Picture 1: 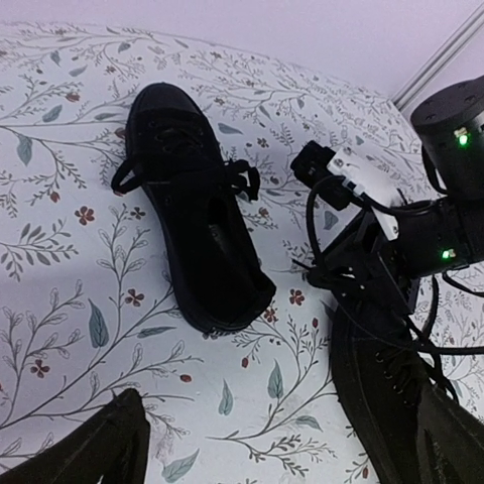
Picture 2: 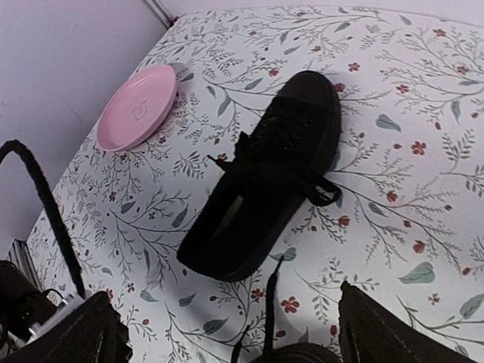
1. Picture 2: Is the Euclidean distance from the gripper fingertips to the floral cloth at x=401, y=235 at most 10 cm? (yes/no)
No.
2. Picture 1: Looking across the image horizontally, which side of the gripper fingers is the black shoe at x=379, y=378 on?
right
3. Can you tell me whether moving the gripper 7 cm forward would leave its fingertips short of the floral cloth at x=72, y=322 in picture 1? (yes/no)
Yes.
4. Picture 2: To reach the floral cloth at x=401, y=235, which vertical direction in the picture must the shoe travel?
down
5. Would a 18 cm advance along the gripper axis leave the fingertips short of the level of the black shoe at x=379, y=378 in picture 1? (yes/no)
No.
